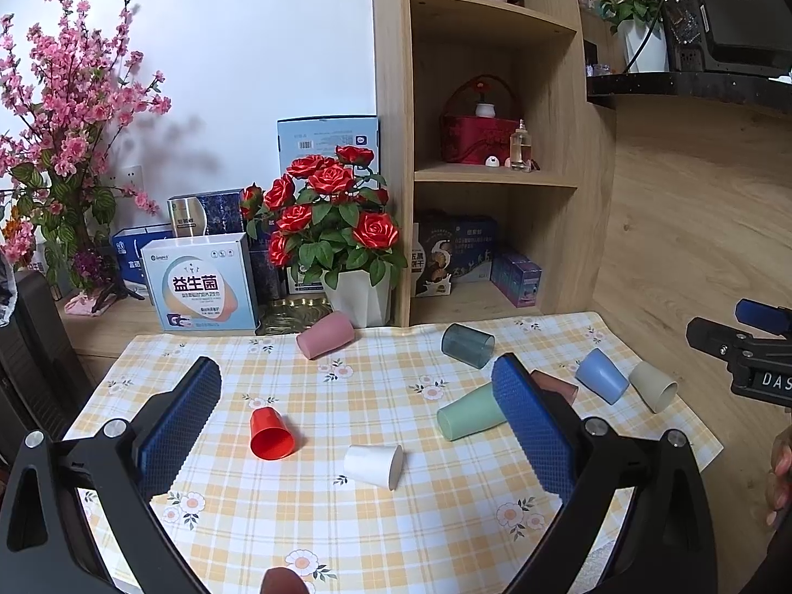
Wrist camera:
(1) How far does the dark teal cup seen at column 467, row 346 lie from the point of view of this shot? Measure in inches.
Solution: 24.0 in
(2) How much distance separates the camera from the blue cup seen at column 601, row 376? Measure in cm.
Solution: 46.9 cm
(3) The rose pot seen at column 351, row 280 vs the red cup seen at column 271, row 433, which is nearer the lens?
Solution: the red cup
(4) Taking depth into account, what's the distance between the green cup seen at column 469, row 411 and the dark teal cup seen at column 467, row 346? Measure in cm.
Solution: 18.7 cm
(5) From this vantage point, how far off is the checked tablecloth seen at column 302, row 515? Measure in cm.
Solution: 33.7 cm
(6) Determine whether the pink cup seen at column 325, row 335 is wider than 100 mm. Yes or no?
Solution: no
